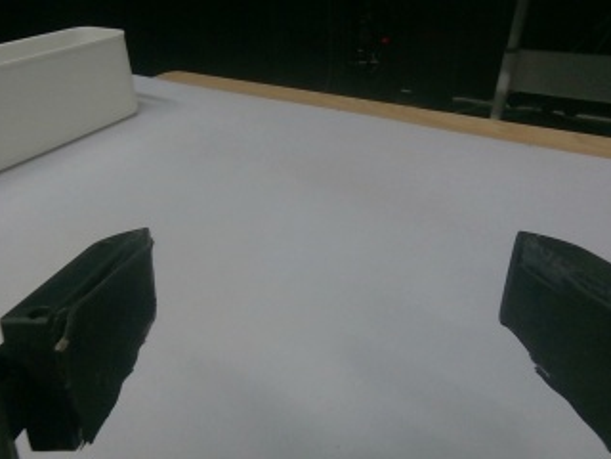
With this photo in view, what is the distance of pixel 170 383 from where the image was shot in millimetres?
204

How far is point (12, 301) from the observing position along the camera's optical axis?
0.250m

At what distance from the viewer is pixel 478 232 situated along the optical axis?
0.293 metres

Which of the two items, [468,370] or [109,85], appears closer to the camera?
[468,370]

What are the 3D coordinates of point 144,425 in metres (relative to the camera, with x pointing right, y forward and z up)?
(-0.074, 0.186, -0.090)

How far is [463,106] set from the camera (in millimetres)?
1976

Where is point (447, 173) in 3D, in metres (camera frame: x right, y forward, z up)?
(0.122, 0.362, 0.048)

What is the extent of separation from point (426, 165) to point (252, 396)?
0.852 feet

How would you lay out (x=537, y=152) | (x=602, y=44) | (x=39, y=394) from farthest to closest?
(x=602, y=44) → (x=537, y=152) → (x=39, y=394)

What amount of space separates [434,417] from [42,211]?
33.2 cm

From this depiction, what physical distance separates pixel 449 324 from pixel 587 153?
289mm

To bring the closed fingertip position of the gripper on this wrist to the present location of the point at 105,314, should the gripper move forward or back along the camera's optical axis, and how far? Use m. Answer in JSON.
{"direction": "back", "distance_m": 0.043}

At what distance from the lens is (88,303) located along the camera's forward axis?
0.212 ft

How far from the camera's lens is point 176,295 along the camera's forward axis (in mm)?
253

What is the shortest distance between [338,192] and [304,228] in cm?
5.7

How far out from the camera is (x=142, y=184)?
368 millimetres

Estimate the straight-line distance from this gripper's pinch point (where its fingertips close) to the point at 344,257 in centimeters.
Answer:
16.6

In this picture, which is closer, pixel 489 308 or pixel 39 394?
pixel 39 394

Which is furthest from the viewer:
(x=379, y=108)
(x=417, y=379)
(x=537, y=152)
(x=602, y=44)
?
(x=602, y=44)

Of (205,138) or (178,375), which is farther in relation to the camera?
(205,138)

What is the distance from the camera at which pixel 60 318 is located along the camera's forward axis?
0.059 m

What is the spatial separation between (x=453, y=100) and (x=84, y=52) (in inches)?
73.42

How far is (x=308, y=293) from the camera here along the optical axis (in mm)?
251

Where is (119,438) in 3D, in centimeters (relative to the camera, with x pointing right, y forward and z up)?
(-8.3, 18.1, -9.4)

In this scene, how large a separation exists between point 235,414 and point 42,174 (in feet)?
1.088

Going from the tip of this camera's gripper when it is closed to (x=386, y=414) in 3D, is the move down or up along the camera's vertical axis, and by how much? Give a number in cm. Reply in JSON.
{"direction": "down", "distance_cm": 7.7}

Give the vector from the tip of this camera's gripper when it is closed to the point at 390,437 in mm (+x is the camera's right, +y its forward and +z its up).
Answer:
(33, 68, -83)
